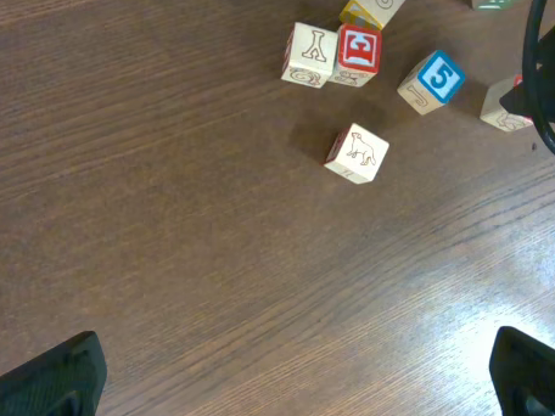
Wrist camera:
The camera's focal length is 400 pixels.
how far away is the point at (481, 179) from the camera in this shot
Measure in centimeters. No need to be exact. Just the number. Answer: 32
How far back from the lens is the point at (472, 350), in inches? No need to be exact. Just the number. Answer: 12
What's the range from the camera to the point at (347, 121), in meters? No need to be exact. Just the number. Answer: 0.30
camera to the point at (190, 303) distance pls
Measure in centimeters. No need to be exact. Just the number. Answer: 27
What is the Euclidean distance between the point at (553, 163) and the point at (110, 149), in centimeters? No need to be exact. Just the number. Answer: 36
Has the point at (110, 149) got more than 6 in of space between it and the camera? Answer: Yes
